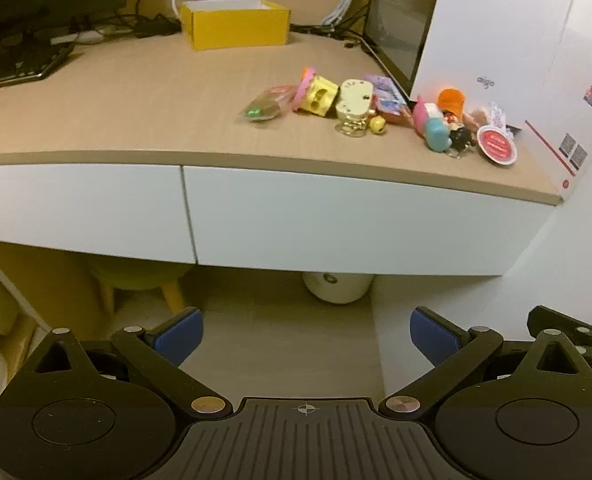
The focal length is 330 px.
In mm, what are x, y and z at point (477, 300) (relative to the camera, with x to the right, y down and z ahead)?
(316, 107, 511)

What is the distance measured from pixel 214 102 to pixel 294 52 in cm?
26.6

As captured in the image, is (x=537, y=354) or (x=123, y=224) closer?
(x=537, y=354)

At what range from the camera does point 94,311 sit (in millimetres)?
865

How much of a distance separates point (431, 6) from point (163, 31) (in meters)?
0.568

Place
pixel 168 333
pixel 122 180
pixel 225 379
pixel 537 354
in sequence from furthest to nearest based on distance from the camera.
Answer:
pixel 225 379
pixel 122 180
pixel 168 333
pixel 537 354

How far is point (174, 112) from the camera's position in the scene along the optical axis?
333 mm

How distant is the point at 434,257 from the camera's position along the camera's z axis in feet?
1.307

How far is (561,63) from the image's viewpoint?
28.4 cm

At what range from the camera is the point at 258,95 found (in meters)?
0.376

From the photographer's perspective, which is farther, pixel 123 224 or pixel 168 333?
pixel 123 224

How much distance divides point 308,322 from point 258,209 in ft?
2.521

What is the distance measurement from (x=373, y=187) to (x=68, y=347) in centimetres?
29.1

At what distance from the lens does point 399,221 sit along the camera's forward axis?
0.351 metres

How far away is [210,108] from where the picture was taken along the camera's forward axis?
0.344m

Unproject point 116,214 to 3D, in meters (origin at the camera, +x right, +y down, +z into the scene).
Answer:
(-0.205, -0.028, 0.338)

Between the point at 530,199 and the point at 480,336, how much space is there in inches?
13.19

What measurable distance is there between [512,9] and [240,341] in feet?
3.353

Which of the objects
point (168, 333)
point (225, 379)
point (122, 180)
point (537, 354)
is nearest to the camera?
point (537, 354)

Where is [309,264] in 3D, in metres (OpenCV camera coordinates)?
(0.016, 0.030, 0.405)

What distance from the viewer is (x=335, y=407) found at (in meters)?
0.062

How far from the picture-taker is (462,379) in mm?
68

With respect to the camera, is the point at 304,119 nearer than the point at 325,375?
Yes
